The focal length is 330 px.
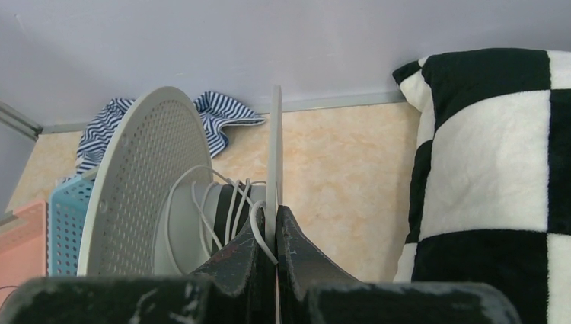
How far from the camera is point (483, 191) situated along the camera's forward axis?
31.0cm

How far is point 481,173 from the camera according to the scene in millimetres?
321

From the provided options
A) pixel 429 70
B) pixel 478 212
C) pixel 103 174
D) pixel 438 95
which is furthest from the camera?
pixel 429 70

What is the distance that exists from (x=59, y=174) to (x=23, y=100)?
0.185 metres

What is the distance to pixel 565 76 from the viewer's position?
329 mm

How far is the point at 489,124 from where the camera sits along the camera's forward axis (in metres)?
0.342

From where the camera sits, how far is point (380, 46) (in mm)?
531

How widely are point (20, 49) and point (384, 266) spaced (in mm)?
711

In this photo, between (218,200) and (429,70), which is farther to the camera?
(429,70)

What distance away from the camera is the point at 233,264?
8.2cm

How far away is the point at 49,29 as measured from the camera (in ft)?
1.752

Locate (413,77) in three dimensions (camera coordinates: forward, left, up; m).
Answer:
(0.525, -0.204, 0.134)

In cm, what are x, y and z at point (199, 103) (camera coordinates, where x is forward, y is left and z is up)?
(64.0, 16.7, 11.4)

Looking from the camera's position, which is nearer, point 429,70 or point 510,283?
point 510,283

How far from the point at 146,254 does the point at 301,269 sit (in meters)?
0.106

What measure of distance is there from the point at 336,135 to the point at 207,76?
264 millimetres

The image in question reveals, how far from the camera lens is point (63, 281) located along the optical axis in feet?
0.108

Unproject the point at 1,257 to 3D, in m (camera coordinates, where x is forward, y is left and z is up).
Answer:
(0.619, 0.547, -0.183)

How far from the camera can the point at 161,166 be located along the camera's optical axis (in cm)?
17.6

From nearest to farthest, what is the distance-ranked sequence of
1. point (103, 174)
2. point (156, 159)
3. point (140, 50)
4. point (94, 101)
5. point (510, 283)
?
point (103, 174)
point (156, 159)
point (510, 283)
point (140, 50)
point (94, 101)

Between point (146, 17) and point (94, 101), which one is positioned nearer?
point (146, 17)

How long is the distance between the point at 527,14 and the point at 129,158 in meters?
0.561

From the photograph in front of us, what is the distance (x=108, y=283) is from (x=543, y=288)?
31.3 cm
